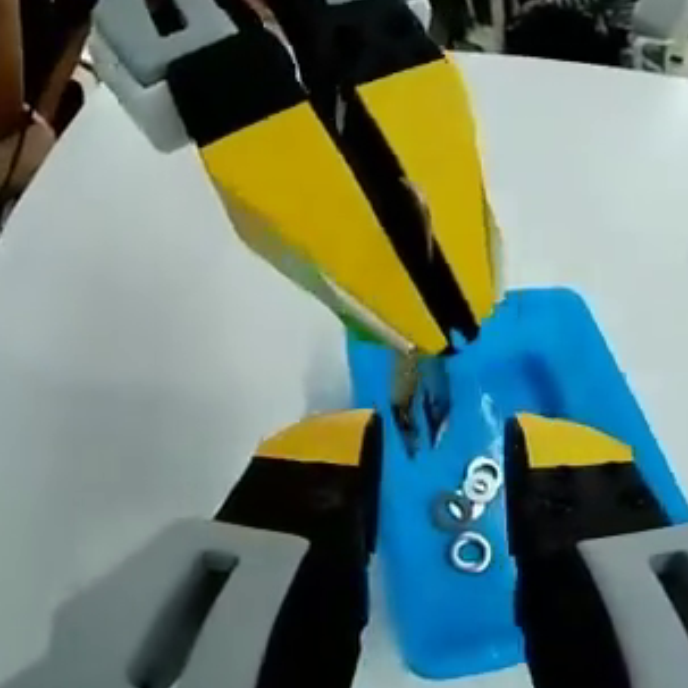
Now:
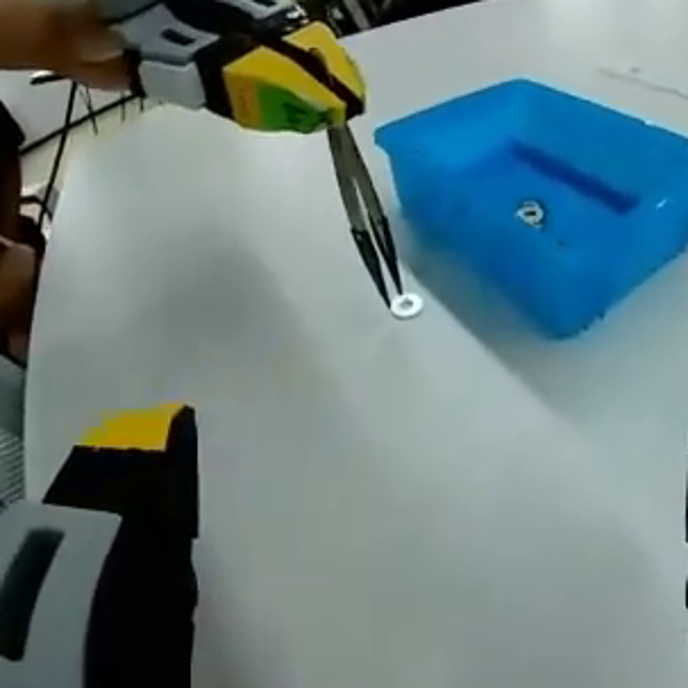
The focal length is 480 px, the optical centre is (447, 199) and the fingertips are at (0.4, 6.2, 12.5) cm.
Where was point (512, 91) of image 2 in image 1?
[551, 306]
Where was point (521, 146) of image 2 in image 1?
[538, 364]
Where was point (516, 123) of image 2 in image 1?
[543, 341]
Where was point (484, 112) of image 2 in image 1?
[518, 316]
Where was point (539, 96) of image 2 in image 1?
[576, 326]
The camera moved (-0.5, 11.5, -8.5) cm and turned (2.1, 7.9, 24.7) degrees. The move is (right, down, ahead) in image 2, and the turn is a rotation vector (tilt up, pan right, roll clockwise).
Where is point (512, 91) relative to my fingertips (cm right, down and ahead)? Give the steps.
Match in image 1: (551, 306)
Lens distortion: small
Without the rotation = (551, 306) rotated by (-2.1, -7.9, -24.7) degrees = (524, 283)
Disparity in y = 283 - 91 = 192 px
Pixels from centre = 283 - 199 = 84 px
Depth = (focal length * move down - pixels from centre * move ahead) / disparity = (480 * 11.5 - 84 * (-8.5)) / 192 = (5520 - (-714)) / 192 = 6234 / 192 = 32.5 cm
Right of the camera = (x - centre x) * depth / focal length = (512 - 447) * 32.5 / 480 = 4.4 cm
Down from the camera = (y - centre y) * depth / focal length = (91 - 199) * 32.5 / 480 = -7.3 cm
From the fingertips = (right, down, depth) - fingertips = (4.4, -7.3, 32.5) - (0.4, 6.2, 12.5) = (4.0, -13.5, 20.0) cm
Between the fingers? no
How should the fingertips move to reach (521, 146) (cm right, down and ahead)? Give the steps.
Match in image 1: (538, 364)
Lens distortion: small
Without the rotation = (538, 364) rotated by (-2.1, -7.9, -24.7) degrees = (536, 340)
Disparity in y = 340 - 146 = 194 px
Pixels from centre = 340 - 199 = 141 px
Depth = (focal length * move down - pixels from centre * move ahead) / disparity = (480 * 11.5 - 141 * (-8.5)) / 194 = (5520 - (-1198.5)) / 194 = 6718.5 / 194 = 34.6 cm
Right of the camera = (x - centre x) * depth / focal length = (521 - 447) * 34.6 / 480 = 5.3 cm
Down from the camera = (y - centre y) * depth / focal length = (146 - 199) * 34.6 / 480 = -3.8 cm
From the fingertips = (right, down, depth) - fingertips = (5.3, -3.8, 34.6) - (0.4, 6.2, 12.5) = (4.9, -10.0, 22.1) cm
Between the fingers? no
